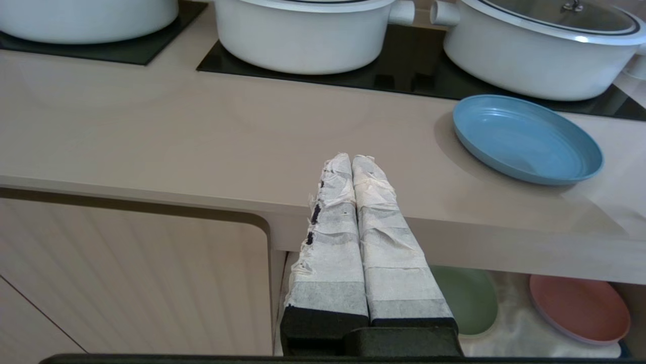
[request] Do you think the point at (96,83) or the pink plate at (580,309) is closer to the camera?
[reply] point at (96,83)
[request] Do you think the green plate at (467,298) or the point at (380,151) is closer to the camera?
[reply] point at (380,151)
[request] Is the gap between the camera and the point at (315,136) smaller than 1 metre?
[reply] yes
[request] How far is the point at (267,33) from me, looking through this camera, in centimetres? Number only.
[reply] 49.1
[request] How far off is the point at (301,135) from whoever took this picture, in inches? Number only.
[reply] 16.9
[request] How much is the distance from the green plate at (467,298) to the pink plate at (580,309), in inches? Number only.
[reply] 10.1
